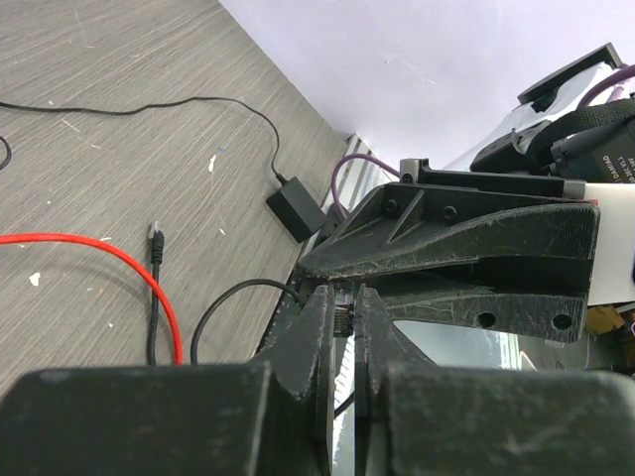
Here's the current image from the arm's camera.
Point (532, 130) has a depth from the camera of 33.0 centimetres.
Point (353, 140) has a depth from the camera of 79.4 centimetres.
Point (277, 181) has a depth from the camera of 58.3 centimetres.
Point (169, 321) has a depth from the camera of 38.1 centimetres.
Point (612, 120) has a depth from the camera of 23.2 centimetres.
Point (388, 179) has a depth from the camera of 83.2 centimetres.
